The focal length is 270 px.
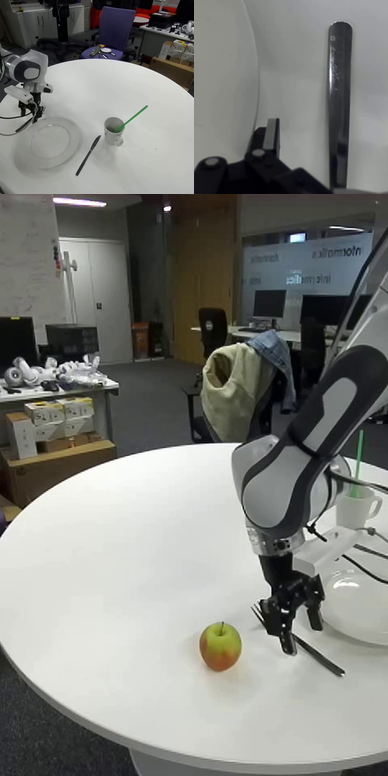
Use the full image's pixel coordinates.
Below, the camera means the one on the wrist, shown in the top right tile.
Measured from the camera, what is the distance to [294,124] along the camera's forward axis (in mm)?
177

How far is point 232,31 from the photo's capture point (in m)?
0.17

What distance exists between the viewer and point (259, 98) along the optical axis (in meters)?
0.18

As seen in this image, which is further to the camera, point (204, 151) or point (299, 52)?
point (299, 52)

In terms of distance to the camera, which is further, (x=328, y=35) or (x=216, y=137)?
(x=328, y=35)

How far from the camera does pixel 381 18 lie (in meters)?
0.19

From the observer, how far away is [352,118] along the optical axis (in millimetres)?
180

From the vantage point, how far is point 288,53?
18.0 cm

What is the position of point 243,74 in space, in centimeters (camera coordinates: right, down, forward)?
(-3.1, -1.4, 17.3)

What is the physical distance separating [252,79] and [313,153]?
63mm

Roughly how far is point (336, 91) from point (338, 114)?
1.5cm

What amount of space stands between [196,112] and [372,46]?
123 millimetres

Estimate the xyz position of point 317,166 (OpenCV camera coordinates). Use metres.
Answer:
(0.018, 0.045, 0.175)

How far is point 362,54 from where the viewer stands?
18.4cm

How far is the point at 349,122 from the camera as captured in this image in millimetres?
178

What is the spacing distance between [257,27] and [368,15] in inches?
3.02
